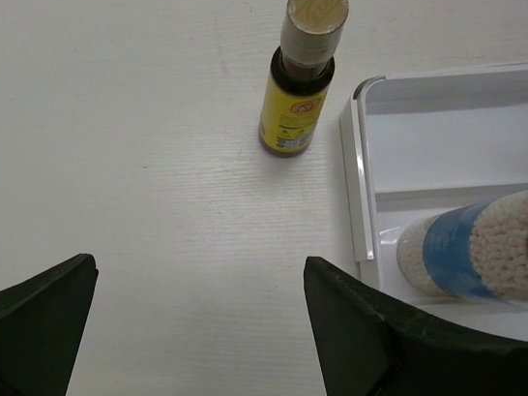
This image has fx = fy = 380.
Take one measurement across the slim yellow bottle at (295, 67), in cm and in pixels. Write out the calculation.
Actual size ≈ 3.5 cm
Endpoints: (271, 62), (332, 76)
Size in the image = sqrt((332 - 271)^2 + (76 - 62)^2) = 63 px
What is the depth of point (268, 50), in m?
0.329
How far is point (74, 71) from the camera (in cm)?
34.3
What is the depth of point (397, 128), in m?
0.300
